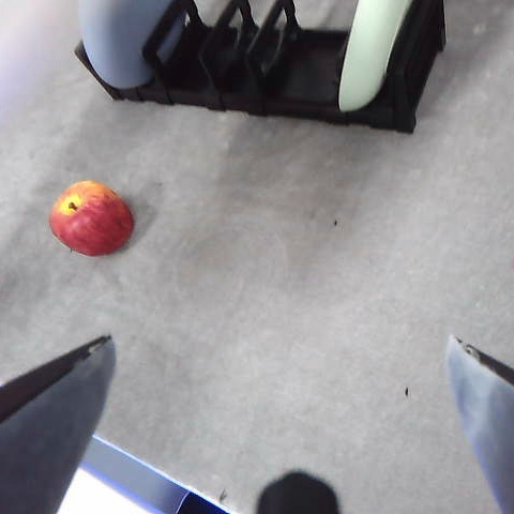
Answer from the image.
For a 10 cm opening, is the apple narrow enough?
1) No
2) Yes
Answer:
2) Yes
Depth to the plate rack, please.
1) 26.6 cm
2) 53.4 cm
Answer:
2) 53.4 cm
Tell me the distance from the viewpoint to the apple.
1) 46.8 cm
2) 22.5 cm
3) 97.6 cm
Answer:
1) 46.8 cm
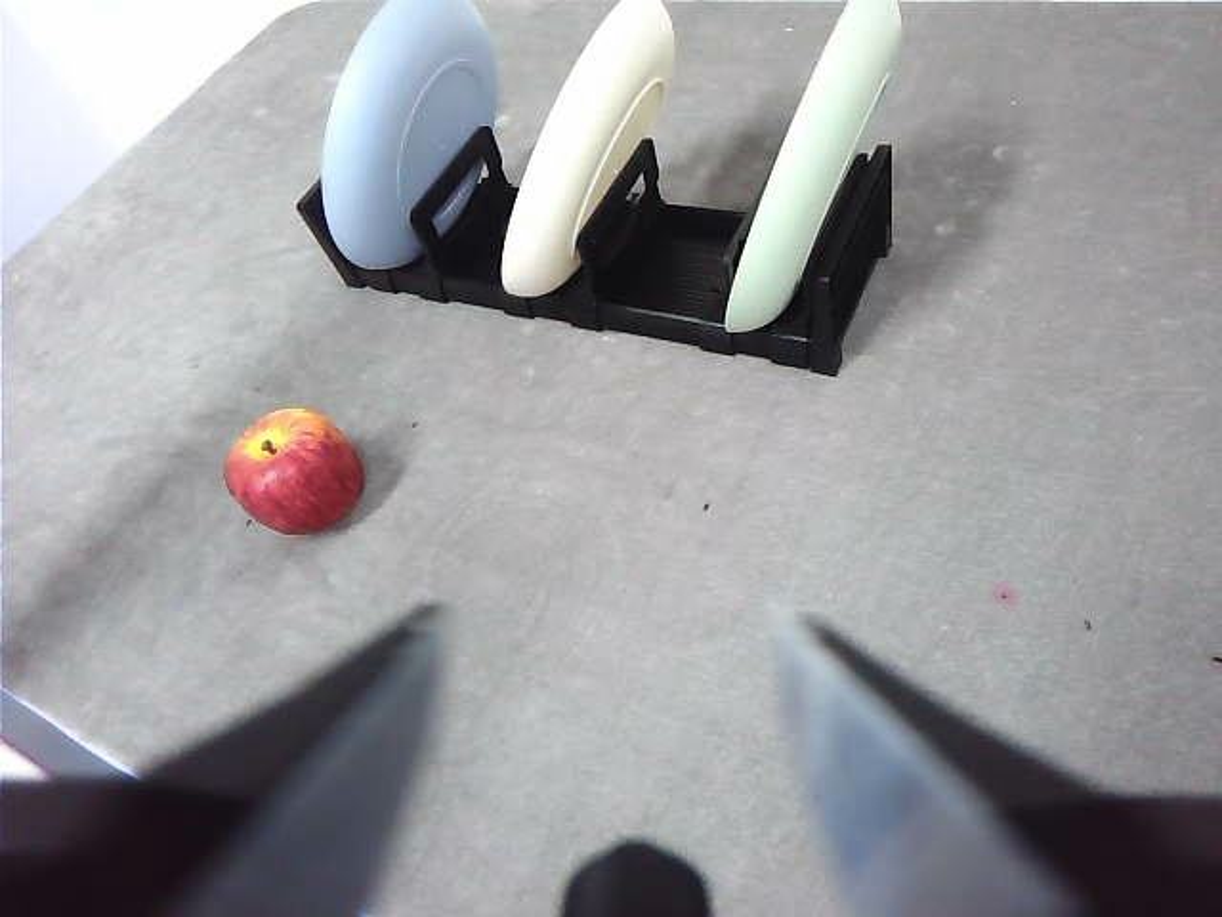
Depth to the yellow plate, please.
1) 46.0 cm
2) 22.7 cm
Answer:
1) 46.0 cm
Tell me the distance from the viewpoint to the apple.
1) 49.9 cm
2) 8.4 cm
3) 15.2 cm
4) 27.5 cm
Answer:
1) 49.9 cm
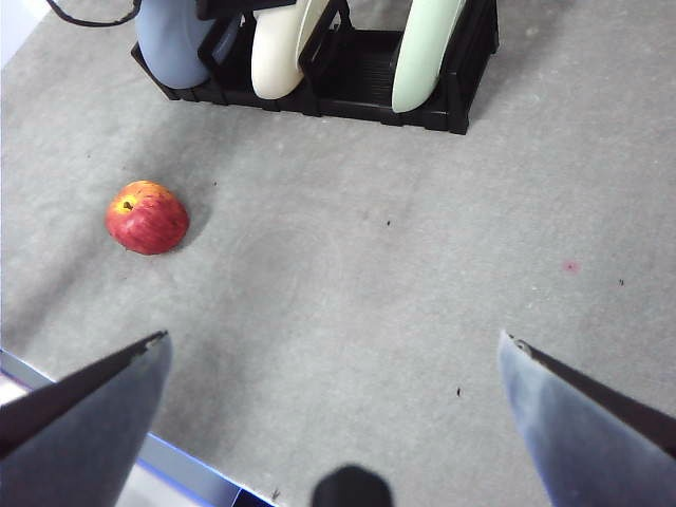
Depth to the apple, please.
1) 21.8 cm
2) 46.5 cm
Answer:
2) 46.5 cm
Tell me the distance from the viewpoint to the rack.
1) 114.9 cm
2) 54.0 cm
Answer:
2) 54.0 cm
